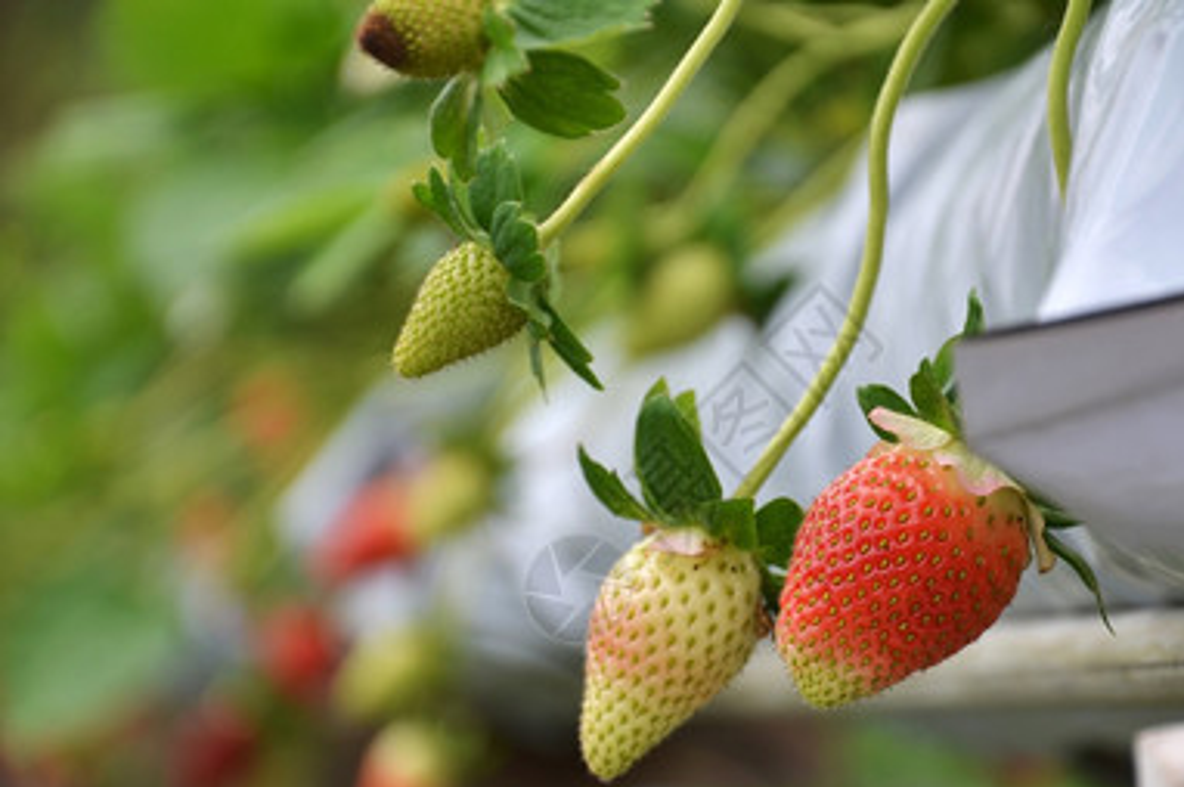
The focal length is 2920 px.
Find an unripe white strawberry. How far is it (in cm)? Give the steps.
Position in the image: (664, 642)
Endpoints: (590, 769), (720, 543)
Size in pixels = √((720 − 590)² + (769 − 543)²) = 261 px
True size ≈ 3.5 cm
Depth = focal length × true size / size in pixels = 2920 × 3.5 / 261 = 39.2 cm
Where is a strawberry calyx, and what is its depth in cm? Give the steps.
Position in the image: (965, 463)
Endpoints: (912, 376), (1111, 627)
Size in pixels = √((1111 − 912)² + (627 − 376)²) = 320 px
True size ≈ 4.1 cm
Depth = focal length × true size / size in pixels = 2920 × 4.1 / 320 = 37.4 cm
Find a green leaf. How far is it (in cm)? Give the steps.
Position in the image: (674, 460)
Endpoints: (652, 395), (692, 515)
Size in pixels = √((692 − 652)² + (515 − 395)²) = 126 px
True size ≈ 1.7 cm
Depth = focal length × true size / size in pixels = 2920 × 1.7 / 126 = 39.4 cm
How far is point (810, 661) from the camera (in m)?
0.379
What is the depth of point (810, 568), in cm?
37.8
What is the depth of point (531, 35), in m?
0.397
